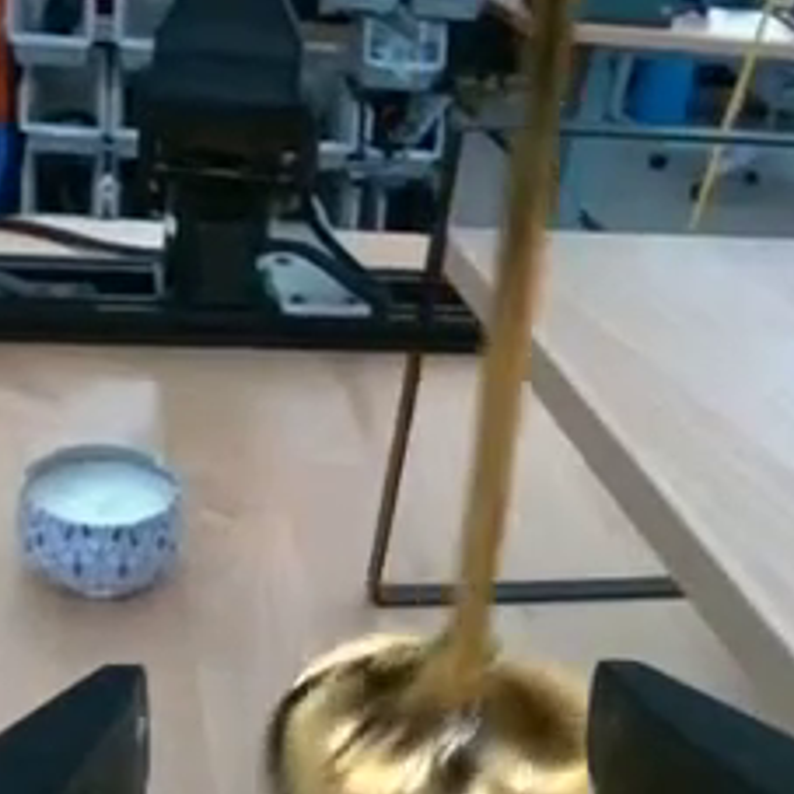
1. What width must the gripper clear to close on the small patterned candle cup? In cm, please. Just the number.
5.7
